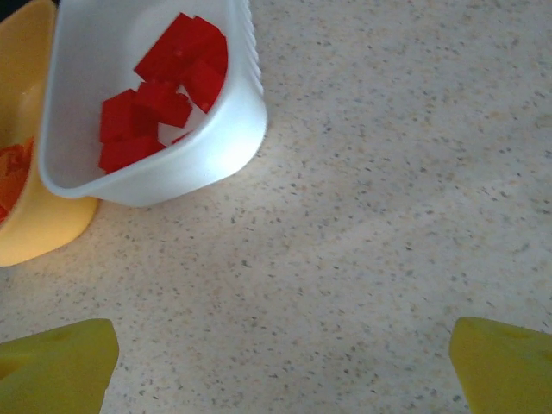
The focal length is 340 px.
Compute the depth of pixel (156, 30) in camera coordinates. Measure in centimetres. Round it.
Approximately 33 centimetres
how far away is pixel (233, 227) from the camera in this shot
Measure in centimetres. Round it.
Approximately 23 centimetres
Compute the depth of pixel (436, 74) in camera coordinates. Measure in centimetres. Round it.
Approximately 20 centimetres
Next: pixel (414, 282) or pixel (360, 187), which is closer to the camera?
Pixel (414, 282)
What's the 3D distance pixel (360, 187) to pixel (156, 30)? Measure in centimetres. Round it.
Approximately 27 centimetres
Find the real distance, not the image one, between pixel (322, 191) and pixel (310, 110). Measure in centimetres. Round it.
Approximately 6 centimetres
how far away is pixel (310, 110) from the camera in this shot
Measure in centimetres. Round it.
Approximately 23 centimetres
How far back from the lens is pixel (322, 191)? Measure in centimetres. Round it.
Approximately 21 centimetres
